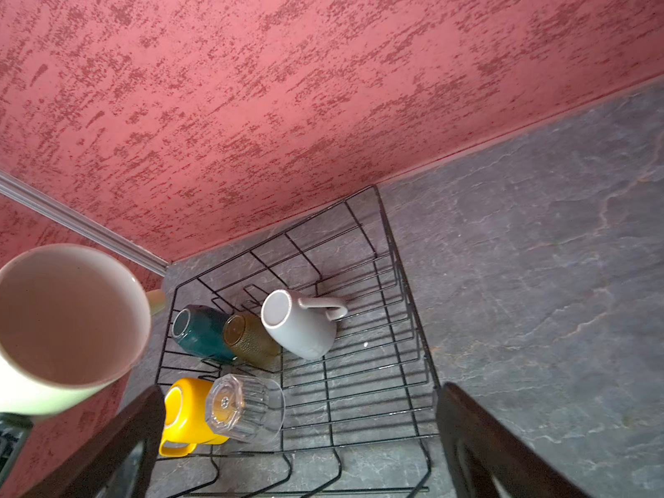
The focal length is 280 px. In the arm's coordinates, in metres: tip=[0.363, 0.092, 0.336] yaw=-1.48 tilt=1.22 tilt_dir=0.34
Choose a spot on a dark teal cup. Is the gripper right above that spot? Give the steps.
Dark teal cup: at (197, 329)
Going straight down, the gripper lands at: (465, 462)
Gap right in the picture ~ -0.325 m
Gap up in the picture ~ 0.166 m
Picture right, in the arm's axes = (cos(yaw), sin(yaw)) = (cos(-1.48), sin(-1.48)) = (0.091, -0.996)
Picture up, in the arm's axes = (-sin(yaw), cos(yaw)) = (0.996, 0.091)
Move = gap right * picture right + gap up * picture up = -0.325 * (0.091, -0.996) + 0.166 * (0.996, 0.091) = (0.136, 0.339) m
Goal = tip + move = (0.363, 0.092) + (0.136, 0.339) = (0.499, 0.431) m
Distance to move = sqrt(0.136**2 + 0.339**2) = 0.365 m
Lined up (within 0.02 m)? 0.365 >= 0.02, so no
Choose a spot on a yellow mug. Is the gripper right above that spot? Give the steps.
Yellow mug: at (186, 428)
Going straight down, the gripper lands at: (465, 462)
Gap right in the picture ~ -0.327 m
Gap up in the picture ~ 0.037 m
Picture right, in the arm's axes = (cos(yaw), sin(yaw)) = (cos(-1.48), sin(-1.48)) = (0.091, -0.996)
Picture up, in the arm's axes = (-sin(yaw), cos(yaw)) = (0.996, 0.091)
Move = gap right * picture right + gap up * picture up = -0.327 * (0.091, -0.996) + 0.037 * (0.996, 0.091) = (0.007, 0.329) m
Goal = tip + move = (0.363, 0.092) + (0.007, 0.329) = (0.370, 0.421) m
Distance to move = sqrt(0.007**2 + 0.329**2) = 0.329 m
Lined up (within 0.02 m)? 0.329 >= 0.02, so no
